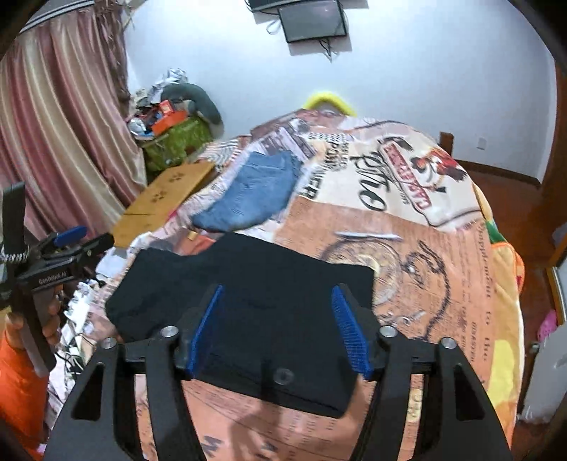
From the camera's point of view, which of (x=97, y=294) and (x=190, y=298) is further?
(x=97, y=294)

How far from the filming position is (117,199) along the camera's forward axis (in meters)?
1.390

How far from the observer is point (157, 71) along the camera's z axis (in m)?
1.350

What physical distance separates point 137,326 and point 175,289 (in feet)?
0.322

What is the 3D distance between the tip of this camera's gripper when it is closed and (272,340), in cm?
12.8

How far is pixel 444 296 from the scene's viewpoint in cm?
24.3

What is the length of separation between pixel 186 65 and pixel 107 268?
165.9cm

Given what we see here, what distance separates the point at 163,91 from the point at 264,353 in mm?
1882

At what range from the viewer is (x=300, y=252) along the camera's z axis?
347 mm

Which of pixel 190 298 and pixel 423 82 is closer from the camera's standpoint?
pixel 190 298

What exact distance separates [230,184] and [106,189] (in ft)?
4.483

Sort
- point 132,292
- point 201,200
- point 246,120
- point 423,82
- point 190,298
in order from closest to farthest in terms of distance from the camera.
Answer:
point 190,298 < point 132,292 < point 201,200 < point 423,82 < point 246,120

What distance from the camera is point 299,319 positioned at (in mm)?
243

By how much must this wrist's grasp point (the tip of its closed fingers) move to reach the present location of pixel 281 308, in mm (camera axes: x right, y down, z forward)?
(4, 53, 129)

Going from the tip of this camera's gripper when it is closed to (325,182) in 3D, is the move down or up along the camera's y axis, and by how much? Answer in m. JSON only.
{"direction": "up", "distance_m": 0.149}

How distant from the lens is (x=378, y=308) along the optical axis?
0.248 metres

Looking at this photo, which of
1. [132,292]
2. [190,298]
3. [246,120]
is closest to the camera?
[190,298]

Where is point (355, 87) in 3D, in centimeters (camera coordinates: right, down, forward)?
(52.9, -99.8, 115.9)

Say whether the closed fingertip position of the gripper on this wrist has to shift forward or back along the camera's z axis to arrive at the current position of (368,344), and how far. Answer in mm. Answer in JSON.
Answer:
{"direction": "back", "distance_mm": 61}

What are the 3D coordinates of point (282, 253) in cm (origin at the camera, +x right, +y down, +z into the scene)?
(0.9, 2.6, 32.7)

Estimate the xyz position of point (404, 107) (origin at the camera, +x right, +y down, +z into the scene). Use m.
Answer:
(0.880, -0.879, 1.126)

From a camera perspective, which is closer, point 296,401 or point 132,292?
point 296,401

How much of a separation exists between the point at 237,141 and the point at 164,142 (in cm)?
74.8

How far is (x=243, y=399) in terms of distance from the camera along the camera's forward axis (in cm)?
16.4

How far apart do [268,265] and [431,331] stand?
24.8 cm

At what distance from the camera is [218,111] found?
1532 millimetres

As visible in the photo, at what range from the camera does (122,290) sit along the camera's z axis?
1.187 feet
